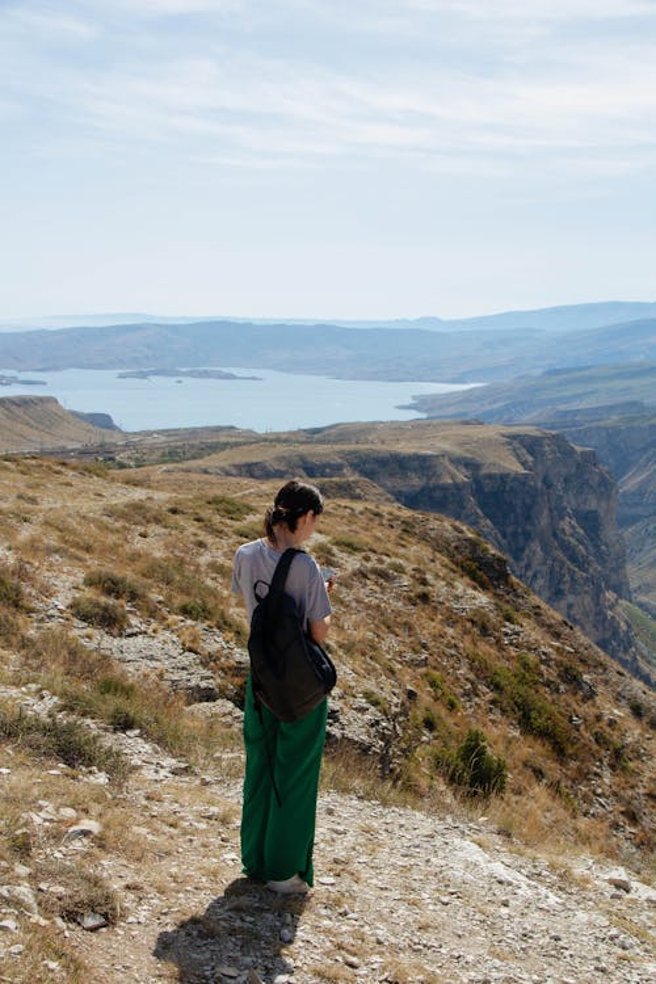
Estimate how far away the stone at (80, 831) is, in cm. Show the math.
Edge pixels: (65, 833), (101, 828)
True span ≈ 26.5 cm
Span in pixels = √((101 − 65)² + (833 − 828)²) = 36 px
Focal length ≈ 750 px
Distance = focal length × true span / span in pixels = 750 × 26.5 / 36 = 552.1 cm
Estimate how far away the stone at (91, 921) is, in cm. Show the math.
Edge pixels: (77, 922), (108, 922)
True span ≈ 18.2 cm
Span in pixels = 108 − 77 = 31 px
Distance = focal length × true span / span in pixels = 750 × 18.2 / 31 = 440.3 cm
